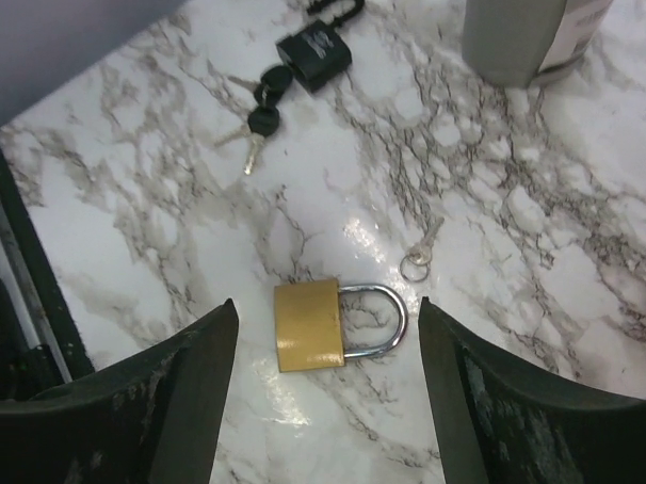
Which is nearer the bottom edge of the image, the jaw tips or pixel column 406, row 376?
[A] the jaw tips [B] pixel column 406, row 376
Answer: B
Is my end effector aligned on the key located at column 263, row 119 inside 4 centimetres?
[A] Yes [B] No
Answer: B
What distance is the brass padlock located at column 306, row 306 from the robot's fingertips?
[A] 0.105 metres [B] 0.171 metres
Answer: B
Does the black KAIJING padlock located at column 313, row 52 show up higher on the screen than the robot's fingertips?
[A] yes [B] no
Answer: A
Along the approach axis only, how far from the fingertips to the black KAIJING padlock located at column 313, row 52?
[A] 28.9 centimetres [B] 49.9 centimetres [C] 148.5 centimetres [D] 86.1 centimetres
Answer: A
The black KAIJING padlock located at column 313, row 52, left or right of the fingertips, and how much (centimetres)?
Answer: Left: 1.8 centimetres.
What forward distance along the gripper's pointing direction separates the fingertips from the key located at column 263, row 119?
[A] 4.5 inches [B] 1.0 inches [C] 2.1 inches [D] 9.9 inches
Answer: D
